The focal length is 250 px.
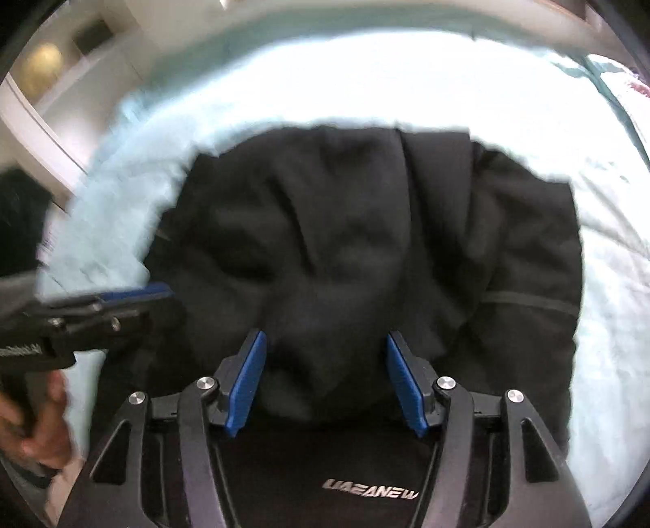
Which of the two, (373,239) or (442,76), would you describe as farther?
(442,76)

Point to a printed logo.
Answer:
(370, 494)

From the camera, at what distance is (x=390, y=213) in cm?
13.0

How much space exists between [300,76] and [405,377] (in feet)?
1.809

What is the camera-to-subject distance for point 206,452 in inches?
1.82

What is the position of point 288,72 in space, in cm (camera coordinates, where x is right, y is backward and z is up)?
(-7.8, -42.1, 43.9)

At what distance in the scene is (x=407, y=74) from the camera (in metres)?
0.343

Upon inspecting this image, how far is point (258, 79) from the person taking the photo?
1.454 ft

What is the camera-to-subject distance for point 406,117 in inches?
11.77

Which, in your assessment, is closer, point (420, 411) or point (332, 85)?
point (420, 411)

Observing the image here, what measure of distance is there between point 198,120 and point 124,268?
0.357 m

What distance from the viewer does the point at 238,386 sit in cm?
7.7

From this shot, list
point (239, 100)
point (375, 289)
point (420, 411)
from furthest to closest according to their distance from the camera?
point (239, 100), point (375, 289), point (420, 411)

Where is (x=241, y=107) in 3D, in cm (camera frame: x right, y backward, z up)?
(-16.4, -40.0, 32.2)

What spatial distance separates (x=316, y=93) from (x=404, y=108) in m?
0.164

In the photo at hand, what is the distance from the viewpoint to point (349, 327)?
0.117 meters

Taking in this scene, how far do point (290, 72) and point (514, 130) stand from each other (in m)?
0.454

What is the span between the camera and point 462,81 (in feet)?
1.020
